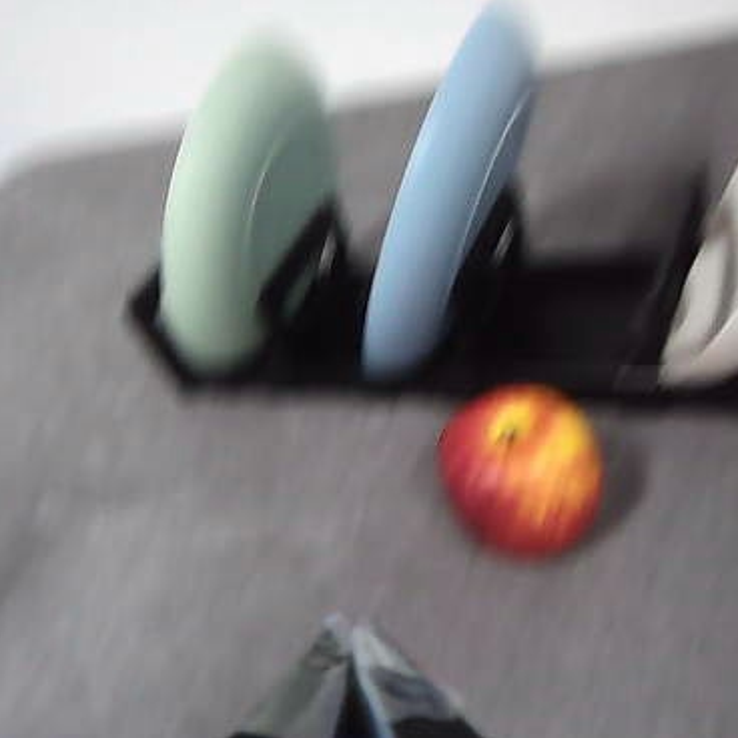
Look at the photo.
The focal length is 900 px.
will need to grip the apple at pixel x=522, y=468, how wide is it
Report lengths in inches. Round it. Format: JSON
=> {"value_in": 3}
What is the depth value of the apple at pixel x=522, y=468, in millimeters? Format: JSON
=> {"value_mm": 377}
